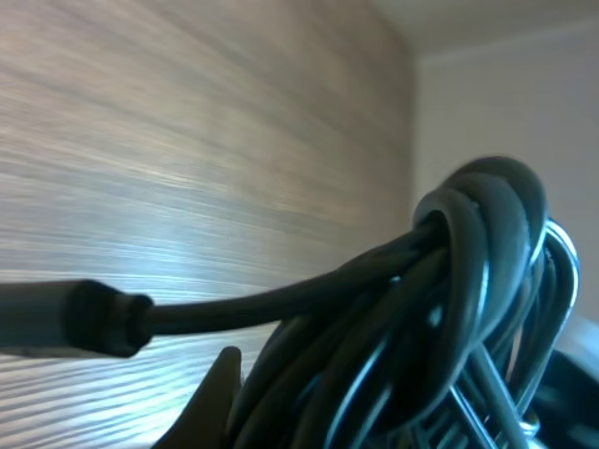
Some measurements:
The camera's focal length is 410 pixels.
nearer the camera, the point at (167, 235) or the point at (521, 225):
the point at (521, 225)
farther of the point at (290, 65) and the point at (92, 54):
the point at (290, 65)
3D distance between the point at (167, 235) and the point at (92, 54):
0.161 meters
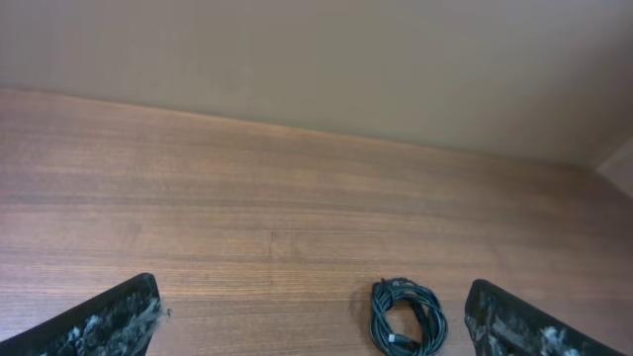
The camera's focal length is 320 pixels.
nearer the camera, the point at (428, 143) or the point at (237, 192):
the point at (237, 192)
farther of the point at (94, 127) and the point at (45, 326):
the point at (94, 127)
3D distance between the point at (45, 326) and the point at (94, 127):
0.553 meters
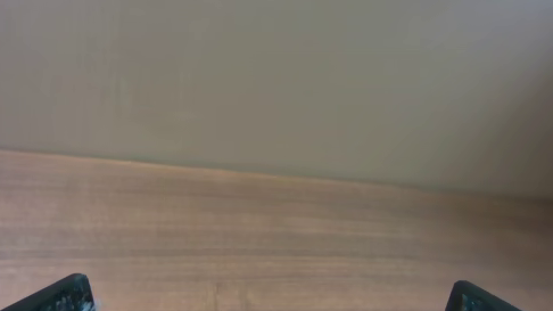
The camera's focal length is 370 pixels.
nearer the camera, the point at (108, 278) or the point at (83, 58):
the point at (108, 278)
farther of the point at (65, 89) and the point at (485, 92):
the point at (485, 92)
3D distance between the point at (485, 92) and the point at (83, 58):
0.737 meters
